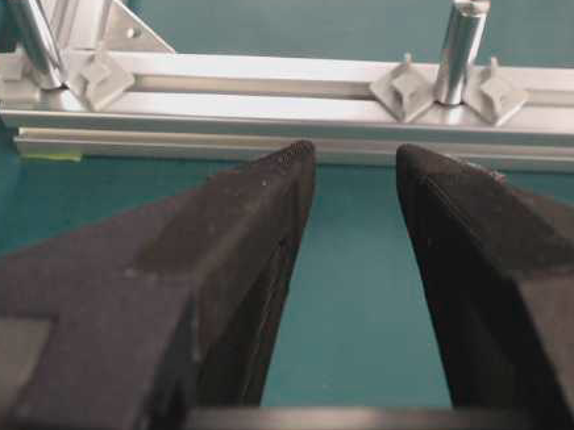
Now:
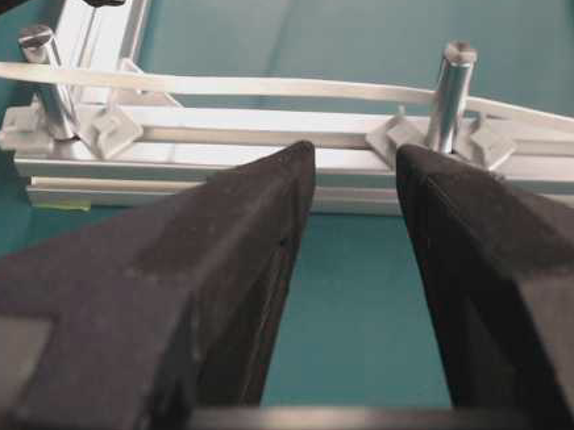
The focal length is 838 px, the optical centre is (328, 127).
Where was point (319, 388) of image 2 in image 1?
[320, 349]
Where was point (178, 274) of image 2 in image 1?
on the gripper
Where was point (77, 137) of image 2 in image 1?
[64, 86]
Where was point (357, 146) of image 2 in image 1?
[360, 96]
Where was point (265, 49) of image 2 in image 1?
out of view
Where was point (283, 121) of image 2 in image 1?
[284, 69]
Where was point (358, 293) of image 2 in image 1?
[361, 250]
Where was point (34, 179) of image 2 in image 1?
[22, 129]
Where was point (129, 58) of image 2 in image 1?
out of view
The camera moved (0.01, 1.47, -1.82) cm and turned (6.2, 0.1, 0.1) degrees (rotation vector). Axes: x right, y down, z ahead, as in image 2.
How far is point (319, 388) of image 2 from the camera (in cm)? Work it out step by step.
Same point in image 1: (320, 349)
Lens distortion: small
Corrected for the turn = (320, 349) rotated by (-6.2, -0.1, -0.1) degrees = (319, 449)
Disparity in y = 449 − 388 = 61 px
Pixels from centre = 449 − 127 = 322 px
Depth = (focal length × move down − pixels from centre × move ahead) / disparity = (838 × 1.47 − 322 × (-1.82)) / 61 = (1231.86 − (-586.04)) / 61 = 1817.9 / 61 = 29.8 cm
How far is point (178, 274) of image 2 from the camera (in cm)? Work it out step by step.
Same point in image 1: it moves with the camera, so can't triangulate
Depth by eye ≈ 7.7 cm
